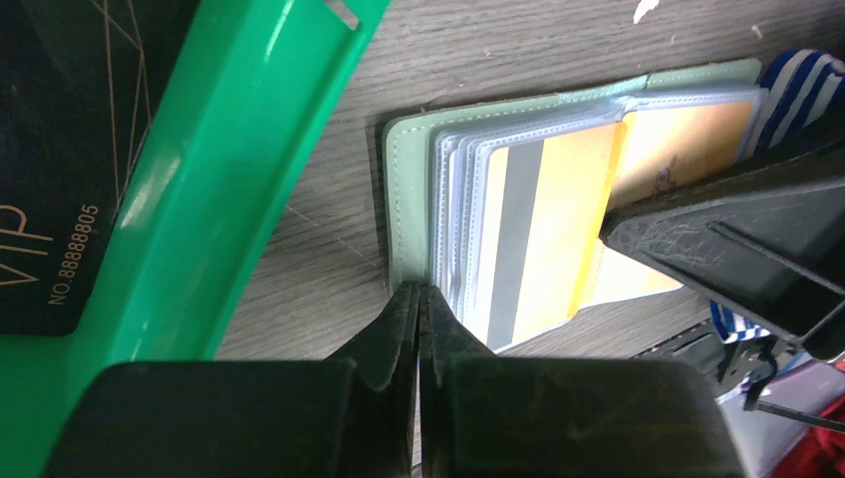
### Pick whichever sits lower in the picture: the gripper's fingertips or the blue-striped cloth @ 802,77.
the gripper's fingertips

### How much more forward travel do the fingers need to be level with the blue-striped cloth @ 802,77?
76 millimetres

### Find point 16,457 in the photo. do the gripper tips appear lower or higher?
higher

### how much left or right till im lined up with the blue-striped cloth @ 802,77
right: 153 millimetres

